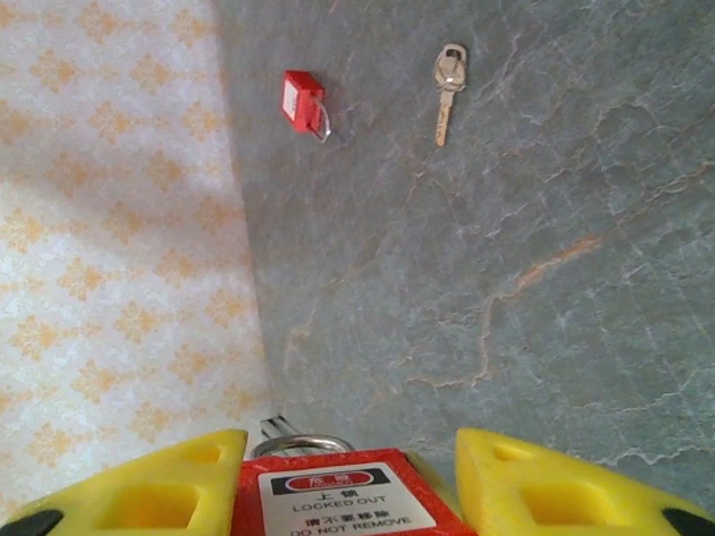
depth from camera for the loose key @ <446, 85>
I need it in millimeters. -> 271 millimeters
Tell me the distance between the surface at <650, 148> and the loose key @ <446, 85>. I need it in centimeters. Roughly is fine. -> 12 centimeters
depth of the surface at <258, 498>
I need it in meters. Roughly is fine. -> 0.08 meters
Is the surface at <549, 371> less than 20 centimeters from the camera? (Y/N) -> N
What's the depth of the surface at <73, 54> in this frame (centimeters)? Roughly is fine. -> 70 centimeters
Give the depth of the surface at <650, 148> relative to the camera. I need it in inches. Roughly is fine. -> 7 inches
